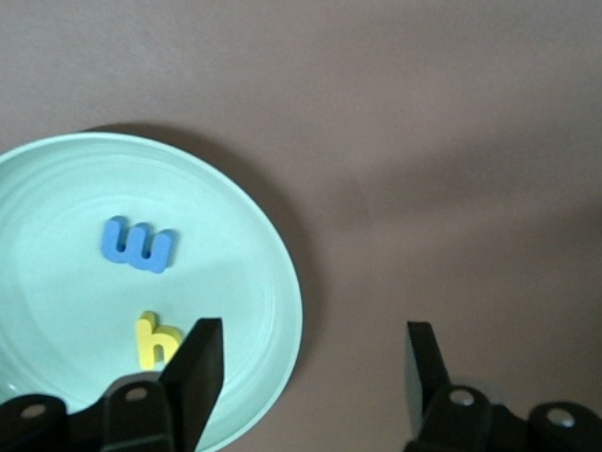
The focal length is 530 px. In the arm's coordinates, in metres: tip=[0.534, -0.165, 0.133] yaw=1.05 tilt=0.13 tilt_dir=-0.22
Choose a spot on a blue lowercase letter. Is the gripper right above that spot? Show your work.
Blue lowercase letter: at (138, 243)
Where the gripper would land: (319, 221)
Offset right in the image ~ -0.098 m
Offset up in the image ~ -0.006 m
Image right, in the arm's axes = (cos(yaw), sin(yaw)) = (cos(1.05), sin(1.05)) = (0.498, 0.867)
Image up, in the arm's axes = (-sin(yaw), cos(yaw)) = (-0.867, 0.498)
Move = offset right * image right + offset up * image up = -0.098 * (0.498, 0.867) + (-0.006) * (-0.867, 0.498) = (-0.044, -0.088) m
New position = tip + move = (0.534, -0.165) + (-0.044, -0.088) = (0.490, -0.253) m
Length of the move = sqrt((-0.044)**2 + (-0.088)**2) = 0.098 m
Lined up (within 0.02 m)? 0.098 >= 0.02, so no
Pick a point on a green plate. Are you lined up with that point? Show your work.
Green plate: at (15, 237)
Where the gripper would land: (319, 221)
Offset right in the image ~ -0.168 m
Offset up in the image ~ -0.002 m
Image right, in the arm's axes = (cos(yaw), sin(yaw)) = (cos(1.05), sin(1.05)) = (0.498, 0.867)
Image up, in the arm's axes = (-sin(yaw), cos(yaw)) = (-0.867, 0.498)
Move = offset right * image right + offset up * image up = -0.168 * (0.498, 0.867) + (-0.002) * (-0.867, 0.498) = (-0.082, -0.147) m
New position = tip + move = (0.534, -0.165) + (-0.082, -0.147) = (0.452, -0.312) m
Length of the move = sqrt((-0.082)**2 + (-0.147)**2) = 0.168 m
Lined up (within 0.02 m)? 0.168 >= 0.02, so no
